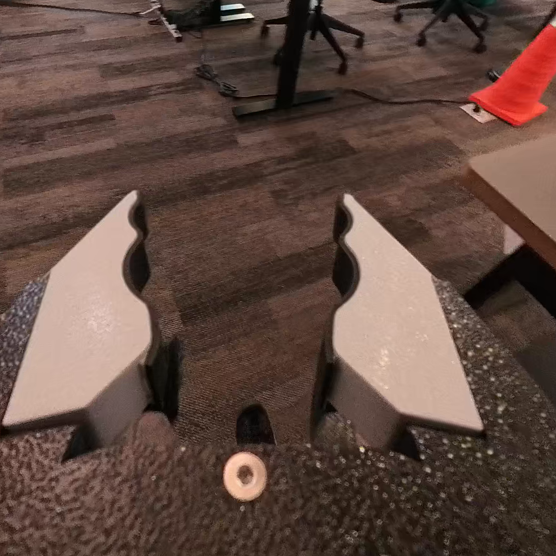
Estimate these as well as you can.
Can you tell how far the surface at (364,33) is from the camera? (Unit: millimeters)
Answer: 2339
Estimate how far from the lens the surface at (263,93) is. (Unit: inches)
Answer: 72.1
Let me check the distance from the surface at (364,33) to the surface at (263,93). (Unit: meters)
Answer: 1.099
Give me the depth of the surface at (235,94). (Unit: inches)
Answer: 69.7
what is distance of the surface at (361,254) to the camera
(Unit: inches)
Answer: 4.0
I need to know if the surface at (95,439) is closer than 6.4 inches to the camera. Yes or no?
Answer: yes
